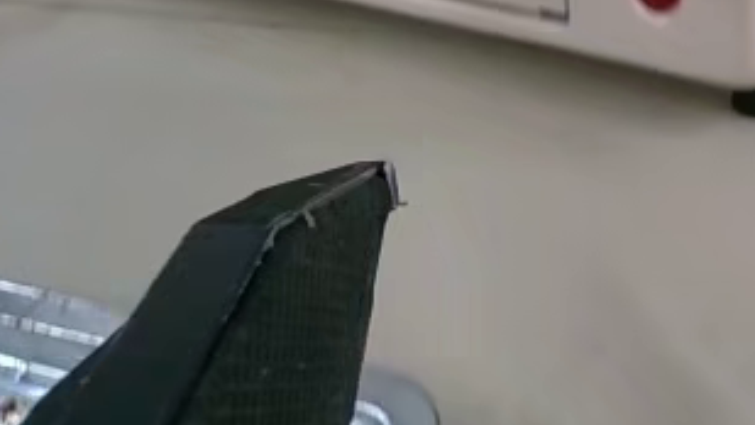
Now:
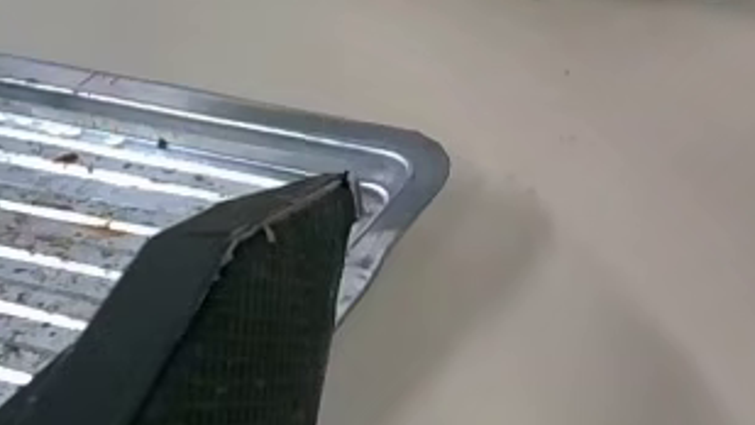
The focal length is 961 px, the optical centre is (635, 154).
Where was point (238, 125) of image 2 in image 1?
hidden
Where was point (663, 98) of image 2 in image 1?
[709, 274]
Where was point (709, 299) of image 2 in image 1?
out of view
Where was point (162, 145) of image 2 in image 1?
hidden
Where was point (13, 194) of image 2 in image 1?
out of view
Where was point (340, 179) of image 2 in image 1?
on the gripper
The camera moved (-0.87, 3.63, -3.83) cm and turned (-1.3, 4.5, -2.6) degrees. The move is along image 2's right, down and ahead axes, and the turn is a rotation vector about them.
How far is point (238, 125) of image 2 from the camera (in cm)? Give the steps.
Match in image 1: hidden, so can't triangulate
Depth by eye ≈ 20.5 cm
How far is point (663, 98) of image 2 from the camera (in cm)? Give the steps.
Match in image 1: (709, 274)
Lens distortion: small
Without the rotation = (709, 274) rotated by (1.3, -4.5, 2.6) degrees = (628, 253)
Shift in y = 253 − 98 = 155 px
Pixels from centre = 253 − 154 = 99 px
Depth = (focal length × move down − pixels from centre × move ahead) ÷ shift = (961 × 3.63 − 99 × (-3.83)) ÷ 155 = (3488.43 − (-379.17)) ÷ 155 = 3867.6 ÷ 155 = 25.0 cm
